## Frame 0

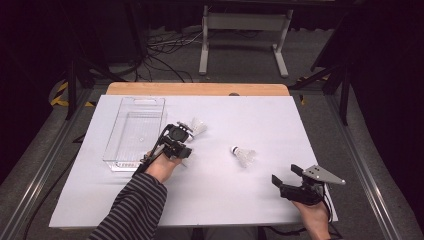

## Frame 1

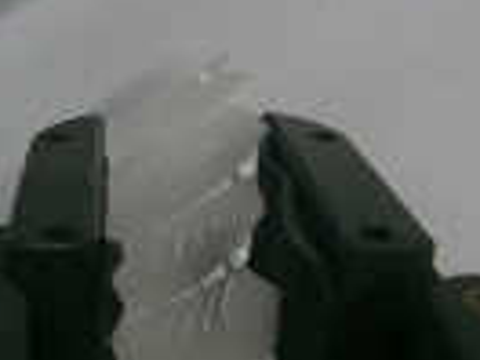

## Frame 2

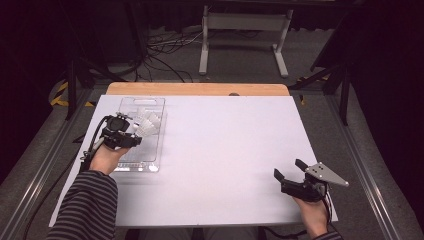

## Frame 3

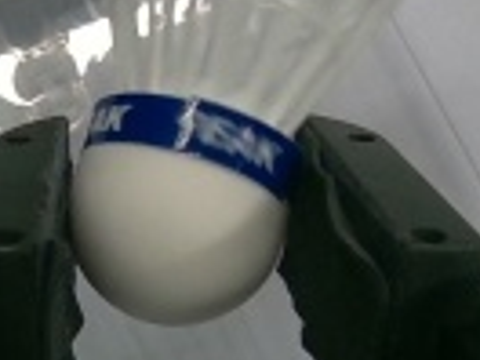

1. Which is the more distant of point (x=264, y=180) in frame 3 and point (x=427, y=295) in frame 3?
Point (x=264, y=180) in frame 3
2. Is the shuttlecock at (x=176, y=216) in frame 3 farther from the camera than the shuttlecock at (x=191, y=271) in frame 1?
No
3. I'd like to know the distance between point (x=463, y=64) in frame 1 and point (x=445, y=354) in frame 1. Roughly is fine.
About 0.10 meters
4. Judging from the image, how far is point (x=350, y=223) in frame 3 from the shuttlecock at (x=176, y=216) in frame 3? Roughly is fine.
About 0.02 meters
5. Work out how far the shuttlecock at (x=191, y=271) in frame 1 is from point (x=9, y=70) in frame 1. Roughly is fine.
About 0.05 meters
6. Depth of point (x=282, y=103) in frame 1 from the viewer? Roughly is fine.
About 0.15 meters
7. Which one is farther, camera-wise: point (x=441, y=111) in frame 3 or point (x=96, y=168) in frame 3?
Point (x=441, y=111) in frame 3
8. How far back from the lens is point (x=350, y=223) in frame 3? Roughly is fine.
About 0.09 meters
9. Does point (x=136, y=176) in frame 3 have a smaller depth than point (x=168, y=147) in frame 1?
Yes
